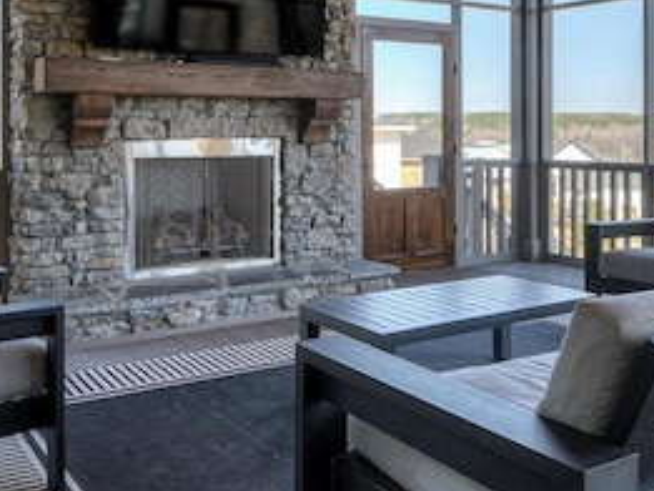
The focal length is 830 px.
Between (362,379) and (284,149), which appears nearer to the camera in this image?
(362,379)

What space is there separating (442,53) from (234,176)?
2326 mm

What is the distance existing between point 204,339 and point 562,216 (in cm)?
381

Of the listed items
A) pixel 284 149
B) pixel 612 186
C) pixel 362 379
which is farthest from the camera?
pixel 612 186

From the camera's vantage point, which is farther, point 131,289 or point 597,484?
point 131,289

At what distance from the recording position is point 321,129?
5876 mm

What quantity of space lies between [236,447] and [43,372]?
2.65 feet

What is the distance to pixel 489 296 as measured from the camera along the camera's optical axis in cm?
379

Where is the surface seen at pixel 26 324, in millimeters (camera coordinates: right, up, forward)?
(-965, -243, 2761)

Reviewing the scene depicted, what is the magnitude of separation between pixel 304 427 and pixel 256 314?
328 cm

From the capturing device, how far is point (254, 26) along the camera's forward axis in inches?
216

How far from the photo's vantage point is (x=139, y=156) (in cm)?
527

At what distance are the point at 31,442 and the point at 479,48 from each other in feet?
17.1

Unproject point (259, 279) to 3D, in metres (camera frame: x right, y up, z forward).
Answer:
(-0.44, -0.21, 5.61)

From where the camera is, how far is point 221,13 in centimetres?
535

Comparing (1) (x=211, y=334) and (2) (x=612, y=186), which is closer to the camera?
(1) (x=211, y=334)

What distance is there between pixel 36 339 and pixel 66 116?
247cm

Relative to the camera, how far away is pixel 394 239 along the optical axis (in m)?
6.90

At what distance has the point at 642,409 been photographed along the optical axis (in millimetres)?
1493

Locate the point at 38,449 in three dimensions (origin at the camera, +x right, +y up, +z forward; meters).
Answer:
(-1.08, -0.75, 3.26)

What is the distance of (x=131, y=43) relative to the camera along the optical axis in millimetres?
5083

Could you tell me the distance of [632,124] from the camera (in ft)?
22.1

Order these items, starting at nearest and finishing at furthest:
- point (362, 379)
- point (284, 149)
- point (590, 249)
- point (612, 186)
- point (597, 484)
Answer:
point (597, 484) < point (362, 379) < point (590, 249) < point (284, 149) < point (612, 186)
